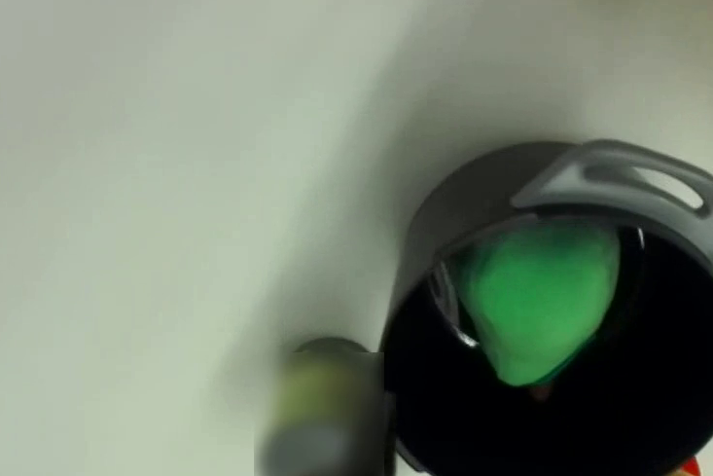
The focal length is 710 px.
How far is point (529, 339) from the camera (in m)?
0.234
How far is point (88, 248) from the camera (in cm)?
28.0
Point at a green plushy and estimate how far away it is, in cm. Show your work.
Pixel: (535, 276)
Edges: (476, 329), (619, 264)
Size in the image = √((619 − 476)² + (329 − 264)²) = 157 px
Actual size ≈ 5.1 cm
Distance from the camera = focal length × actual size / size in the image = 710 × 5.1 / 157 = 23.1 cm
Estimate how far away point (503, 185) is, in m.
0.219
